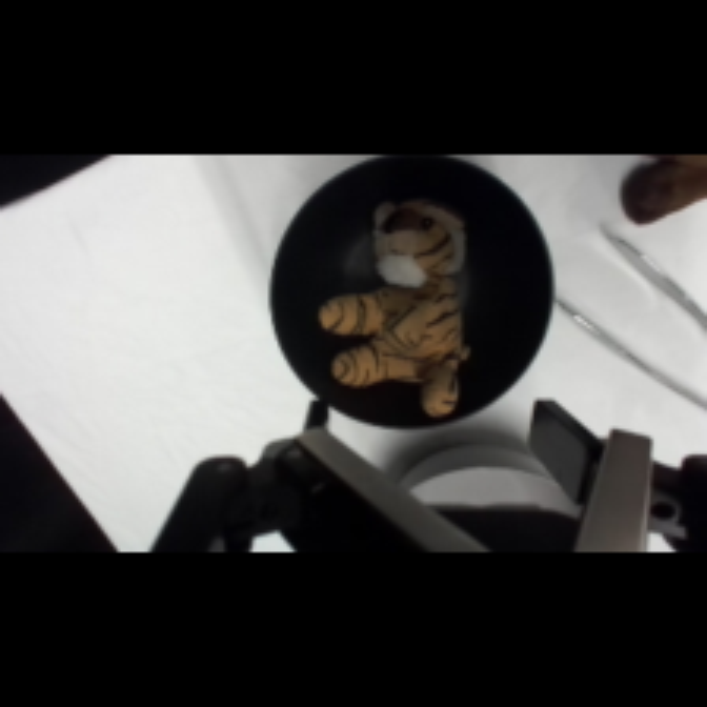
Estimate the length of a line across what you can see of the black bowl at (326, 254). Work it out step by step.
Physical size ~ 17.3 cm
Edge pixels: (273, 293), (550, 293)
Apparent size = 550 - 273 = 277 px
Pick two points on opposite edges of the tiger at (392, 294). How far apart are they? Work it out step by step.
Physical size ~ 12.1 cm
Edge pixels: (390, 207), (395, 380)
Apparent size = sqrt((395 - 390)**2 + (380 - 207)**2) = 173 px
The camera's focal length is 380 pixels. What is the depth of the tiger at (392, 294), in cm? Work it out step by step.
Depth = focal length * physical size / apparent size = 380 * 12.1 / 173 = 26.6 cm
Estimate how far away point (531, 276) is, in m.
0.235
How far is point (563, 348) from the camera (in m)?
0.299
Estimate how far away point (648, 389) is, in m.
0.303
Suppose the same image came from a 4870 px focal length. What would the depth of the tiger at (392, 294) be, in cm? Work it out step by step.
Depth = focal length * physical size / apparent size = 4870 * 12.1 / 173 = 340.6 cm
